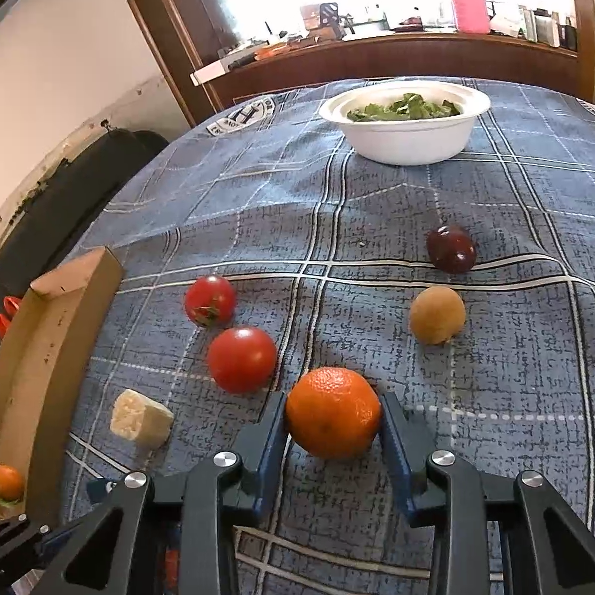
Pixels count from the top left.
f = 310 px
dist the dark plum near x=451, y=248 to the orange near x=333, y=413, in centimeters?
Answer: The distance from the dark plum near x=451, y=248 to the orange near x=333, y=413 is 10.6 cm.
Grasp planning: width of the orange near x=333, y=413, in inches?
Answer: The breadth of the orange near x=333, y=413 is about 1.4 in.
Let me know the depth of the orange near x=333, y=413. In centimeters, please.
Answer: Along the camera's viewing axis, the orange near x=333, y=413 is 10.1 cm out.
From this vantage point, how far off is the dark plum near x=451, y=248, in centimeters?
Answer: The camera sees the dark plum near x=451, y=248 at a depth of 15.1 cm.
